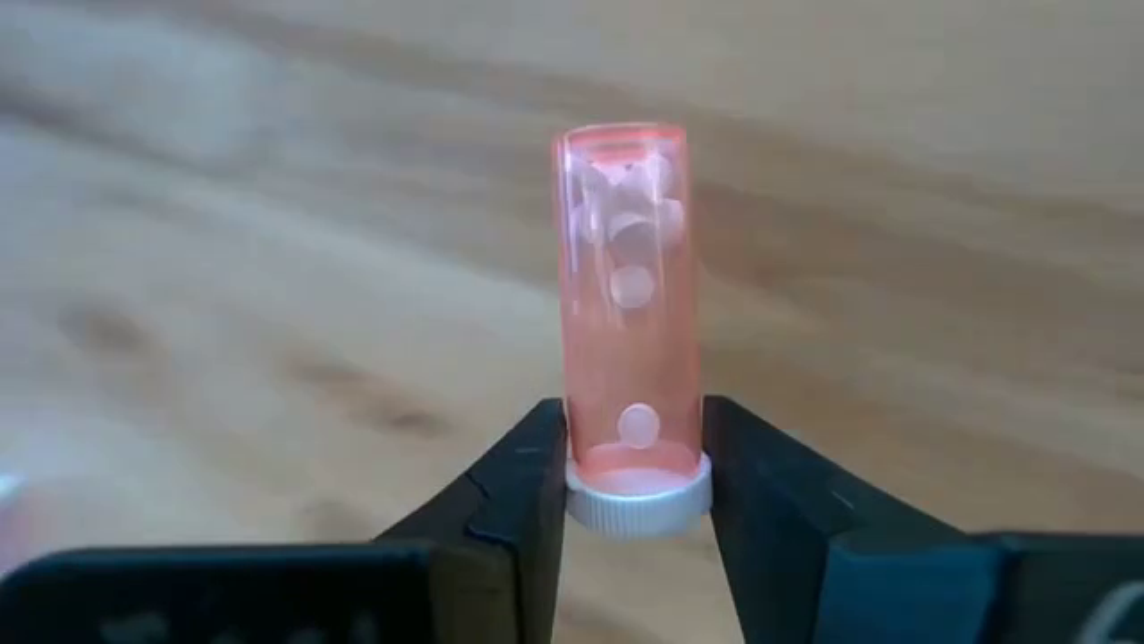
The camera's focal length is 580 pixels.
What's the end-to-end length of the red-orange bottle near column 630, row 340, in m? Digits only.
0.064

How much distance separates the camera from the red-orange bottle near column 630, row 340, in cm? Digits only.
9.2

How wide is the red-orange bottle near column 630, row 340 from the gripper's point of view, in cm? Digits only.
2.2

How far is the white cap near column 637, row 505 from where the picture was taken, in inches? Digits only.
3.4

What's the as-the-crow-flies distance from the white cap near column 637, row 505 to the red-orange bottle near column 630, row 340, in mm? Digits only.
25

